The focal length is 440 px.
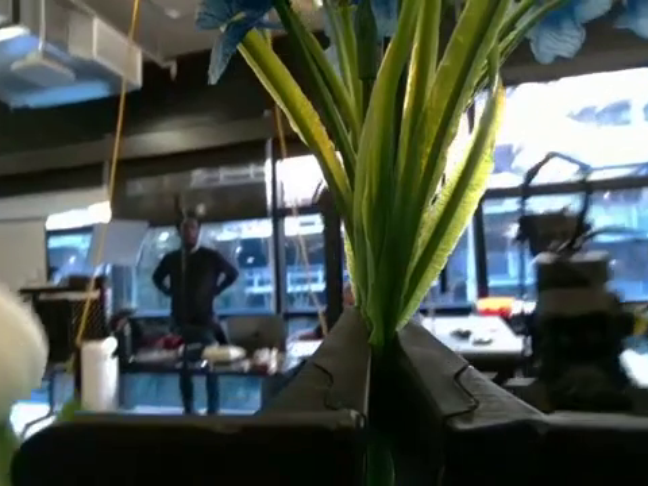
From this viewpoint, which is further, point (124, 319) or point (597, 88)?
point (597, 88)

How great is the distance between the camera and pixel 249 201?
3376mm

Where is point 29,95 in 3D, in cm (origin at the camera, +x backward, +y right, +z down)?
(-333.7, -221.9, -111.2)

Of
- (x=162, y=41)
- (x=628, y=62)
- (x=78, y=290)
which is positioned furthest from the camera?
(x=162, y=41)

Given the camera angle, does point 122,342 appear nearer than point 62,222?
Yes

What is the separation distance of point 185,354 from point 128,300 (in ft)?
4.869

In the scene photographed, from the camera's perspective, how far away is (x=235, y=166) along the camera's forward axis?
3.406m

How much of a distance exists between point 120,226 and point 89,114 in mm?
1057

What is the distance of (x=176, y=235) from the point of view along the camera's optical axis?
136.23 inches

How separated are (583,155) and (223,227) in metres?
2.654

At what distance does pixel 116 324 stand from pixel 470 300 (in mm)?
2322

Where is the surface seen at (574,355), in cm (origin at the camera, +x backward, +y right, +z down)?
(-29.3, 17.2, 7.8)

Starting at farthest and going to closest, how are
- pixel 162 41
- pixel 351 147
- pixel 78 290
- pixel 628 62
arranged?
1. pixel 162 41
2. pixel 628 62
3. pixel 78 290
4. pixel 351 147

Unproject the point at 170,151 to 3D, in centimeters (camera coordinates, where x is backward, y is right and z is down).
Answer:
(-348.0, -120.5, -71.7)

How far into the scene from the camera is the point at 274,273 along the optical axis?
3303 mm

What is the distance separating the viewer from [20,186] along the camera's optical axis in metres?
3.760

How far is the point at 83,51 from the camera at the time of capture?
2761mm

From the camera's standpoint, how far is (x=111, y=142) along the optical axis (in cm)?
357.2

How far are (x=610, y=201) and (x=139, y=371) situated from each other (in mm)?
3107

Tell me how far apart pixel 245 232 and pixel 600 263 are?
10.310 feet

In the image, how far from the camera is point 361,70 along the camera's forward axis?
0.099m

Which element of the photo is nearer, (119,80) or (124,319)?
(124,319)

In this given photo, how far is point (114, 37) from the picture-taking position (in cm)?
299.7
